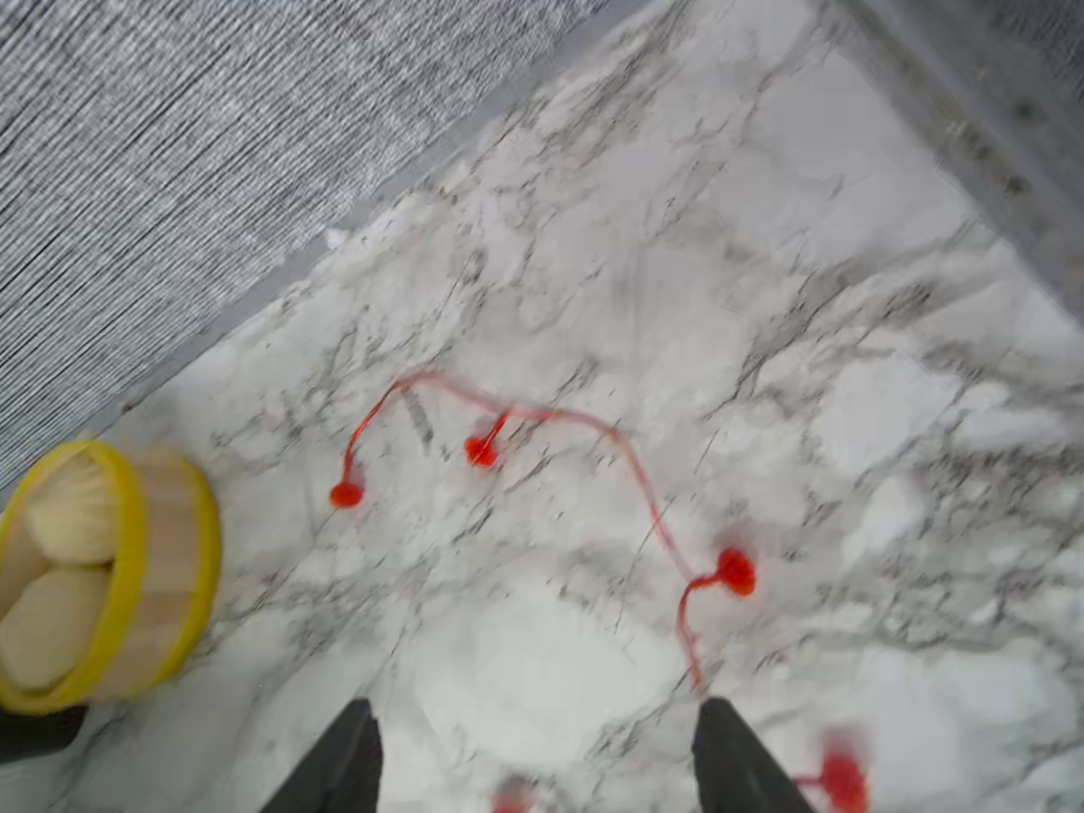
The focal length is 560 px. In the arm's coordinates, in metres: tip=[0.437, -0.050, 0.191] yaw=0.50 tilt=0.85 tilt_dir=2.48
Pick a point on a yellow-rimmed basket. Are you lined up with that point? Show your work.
Yellow-rimmed basket: pixel (169, 530)
Where the gripper would land, going straight down: (707, 658)
Offset right in the picture ~ -0.330 m
Offset up in the picture ~ 0.063 m
Picture right, in the arm's axes = (cos(yaw), sin(yaw)) = (cos(0.50), sin(0.50)) = (0.878, 0.479)
Picture up, in the arm's axes = (-sin(yaw), cos(yaw)) = (-0.479, 0.878)
Move = offset right * picture right + offset up * picture up = -0.330 * (0.878, 0.479) + 0.063 * (-0.479, 0.878) = (-0.320, -0.103) m
Goal = tip + move = (0.437, -0.050) + (-0.320, -0.103) = (0.117, -0.153) m
Length of the move = sqrt((-0.320)**2 + (-0.103)**2) = 0.336 m
Lined up (within 0.02 m)? 0.336 >= 0.02, so no
